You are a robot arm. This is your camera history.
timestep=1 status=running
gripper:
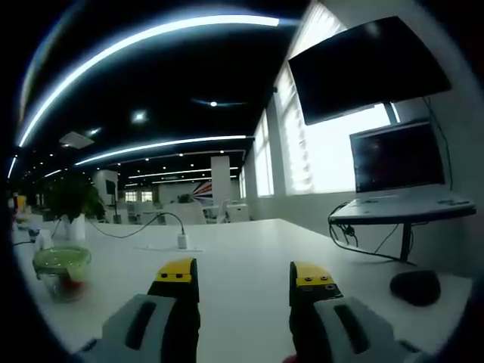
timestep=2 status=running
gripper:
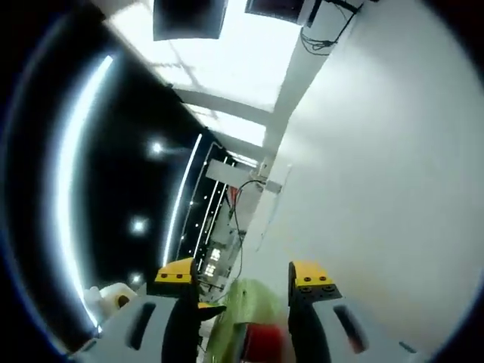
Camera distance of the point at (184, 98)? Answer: Around 2.439 m.
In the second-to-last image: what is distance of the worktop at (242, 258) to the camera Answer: Around 0.417 m.
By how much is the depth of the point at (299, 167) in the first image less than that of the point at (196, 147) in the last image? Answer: 2.409 m.
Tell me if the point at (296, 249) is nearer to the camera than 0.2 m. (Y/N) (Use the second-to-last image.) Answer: N.
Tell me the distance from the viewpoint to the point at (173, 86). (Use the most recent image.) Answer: Around 2.028 m.
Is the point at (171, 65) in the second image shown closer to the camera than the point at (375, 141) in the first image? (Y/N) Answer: N.
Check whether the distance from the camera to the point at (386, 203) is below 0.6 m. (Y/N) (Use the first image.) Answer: Y.
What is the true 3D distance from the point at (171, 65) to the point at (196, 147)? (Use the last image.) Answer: Around 2.849 m.
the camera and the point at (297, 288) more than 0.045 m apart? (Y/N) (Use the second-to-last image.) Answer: Y.
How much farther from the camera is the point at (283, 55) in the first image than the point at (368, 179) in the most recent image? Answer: 1.629 m.
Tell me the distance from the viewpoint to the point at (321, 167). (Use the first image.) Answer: Around 1.331 m.
